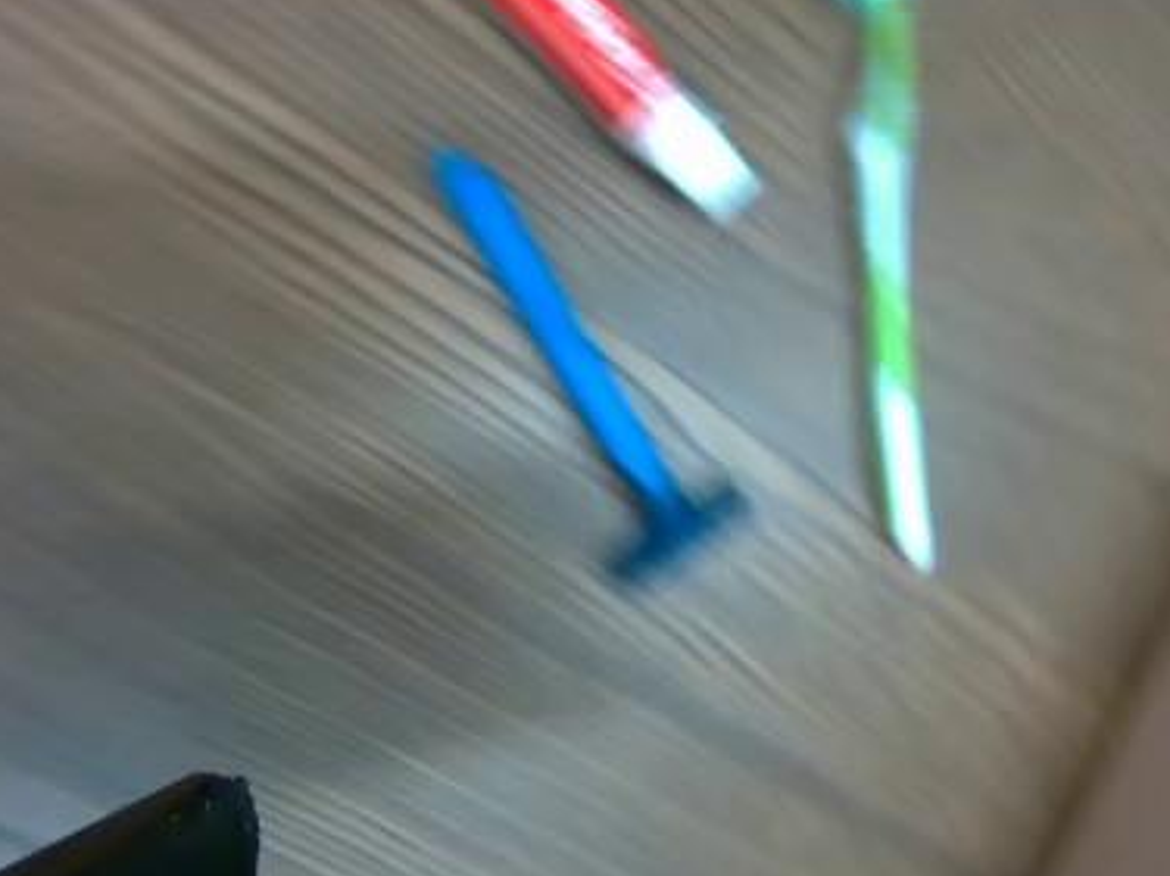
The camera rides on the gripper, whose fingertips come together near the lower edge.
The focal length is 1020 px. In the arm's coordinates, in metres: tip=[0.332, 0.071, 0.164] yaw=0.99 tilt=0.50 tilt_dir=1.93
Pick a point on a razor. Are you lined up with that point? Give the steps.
Razor: at (566, 366)
Where the gripper would land: (520, 566)
Gap right in the picture ≈ 0.010 m
Gap up in the picture ≈ 0.051 m
Picture right, in the arm's axes = (cos(yaw), sin(yaw)) = (cos(0.99), sin(0.99)) = (0.549, 0.836)
Picture up, in the arm's axes = (-sin(yaw), cos(yaw)) = (-0.836, 0.549)
Move = gap right × picture right + gap up × picture up = 0.010 × (0.549, 0.836) + 0.051 × (-0.836, 0.549) = (-0.037, 0.036) m
Goal = tip + move = (0.332, 0.071) + (-0.037, 0.036) = (0.295, 0.107) m
Distance to move = √((-0.037)² + 0.036²) = 0.052 m
Lined up (within 0.02 m)? 0.052 ≥ 0.02, so no
